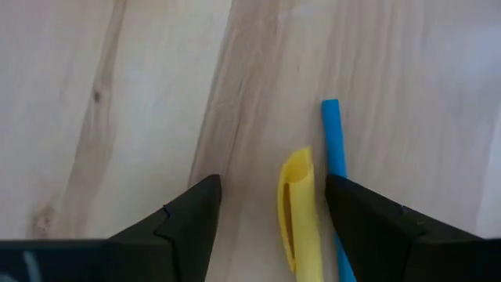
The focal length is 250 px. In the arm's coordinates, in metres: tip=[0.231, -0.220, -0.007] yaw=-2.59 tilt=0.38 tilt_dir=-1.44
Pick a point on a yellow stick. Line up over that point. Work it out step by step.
Yellow stick: pixel (298, 211)
Going straight down, the gripper lands at: (269, 183)
Offset right in the picture: about 0.009 m
Offset up in the picture: about -0.012 m
Picture right, in the arm's axes = (cos(yaw), sin(yaw)) = (cos(-2.59), sin(-2.59)) = (-0.852, -0.524)
Picture up, in the arm's axes = (-sin(yaw), cos(yaw)) = (0.524, -0.852)
Move = offset right * picture right + offset up * picture up = 0.009 * (-0.852, -0.524) + (-0.012) * (0.524, -0.852) = (-0.014, 0.006) m
Target = tip + move = (0.231, -0.220) + (-0.014, 0.006) = (0.217, -0.214) m
Length of the move = sqrt((-0.014)^2 + 0.006^2) = 0.015 m
Lined up before the move (within 0.02 m)? 0.015 < 0.02, so yes
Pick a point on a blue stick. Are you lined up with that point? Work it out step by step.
Blue stick: pixel (335, 169)
Going straight down, the gripper lands at: (269, 183)
Offset right in the picture: about 0.028 m
Offset up in the picture: about 0.006 m
Picture right, in the arm's axes = (cos(yaw), sin(yaw)) = (cos(-2.59), sin(-2.59)) = (-0.852, -0.524)
Picture up, in the arm's axes = (-sin(yaw), cos(yaw)) = (0.524, -0.852)
Move = offset right * picture right + offset up * picture up = 0.028 * (-0.852, -0.524) + 0.006 * (0.524, -0.852) = (-0.021, -0.020) m
Target = tip + move = (0.231, -0.220) + (-0.021, -0.020) = (0.210, -0.240) m
Length of the move = sqrt((-0.021)^2 + (-0.020)^2) = 0.029 m
Lined up (within 0.02 m)? 0.029 >= 0.02, so no
